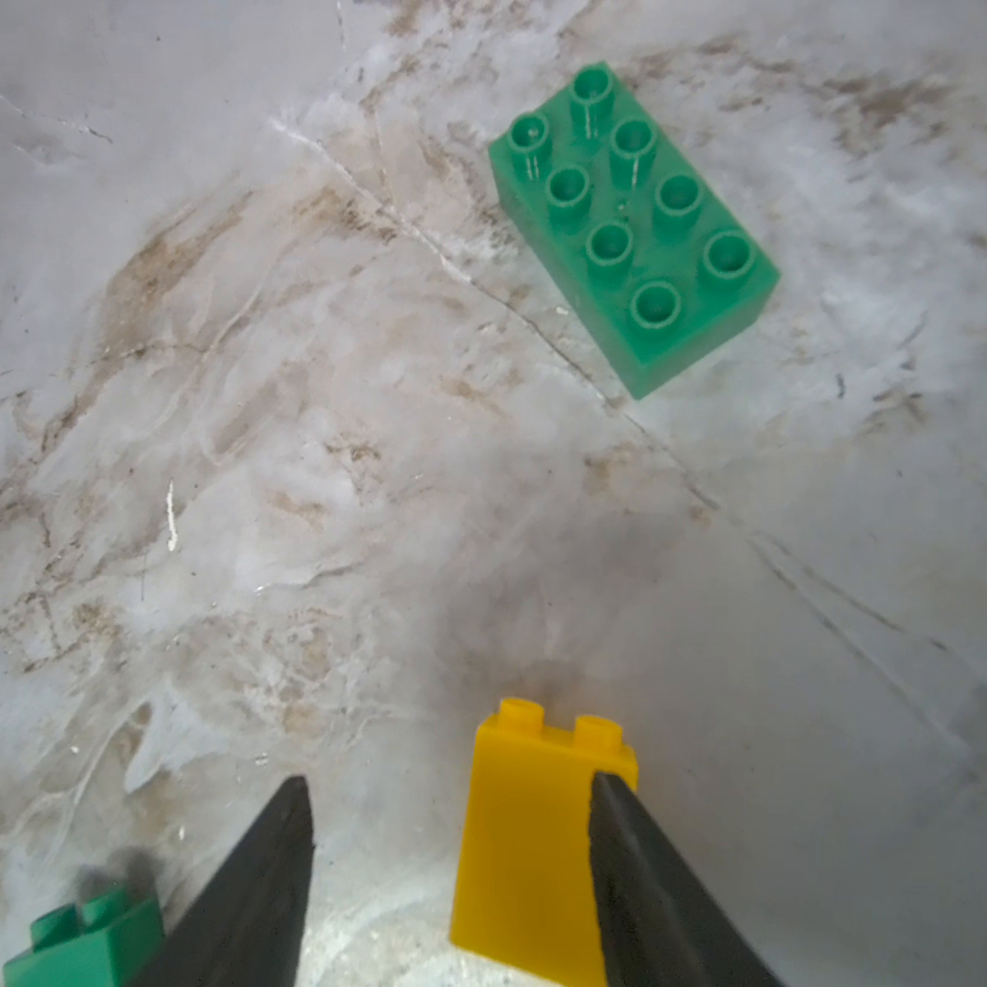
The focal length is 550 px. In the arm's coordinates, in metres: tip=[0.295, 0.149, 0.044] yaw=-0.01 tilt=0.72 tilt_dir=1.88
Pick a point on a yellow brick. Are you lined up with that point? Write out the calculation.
Yellow brick: at (529, 837)
Where the gripper would land if lowered straight down: (478, 781)
Offset right in the picture ≈ 0.009 m
Offset up in the picture ≈ -0.009 m
Picture right, in the arm's axes = (cos(yaw), sin(yaw)) = (cos(-0.01), sin(-0.01)) = (1.000, -0.010)
Picture up, in the arm's axes = (-sin(yaw), cos(yaw)) = (0.010, 1.000)
Move = offset right * picture right + offset up * picture up = 0.009 * (1.000, -0.010) + (-0.009) * (0.010, 1.000) = (0.009, -0.009) m
Target = tip + move = (0.295, 0.149) + (0.009, -0.009) = (0.304, 0.140) m
Length of the move = sqrt(0.009^2 + (-0.009)^2) = 0.013 m
Lined up (within 0.02 m)? 0.013 < 0.02, so yes
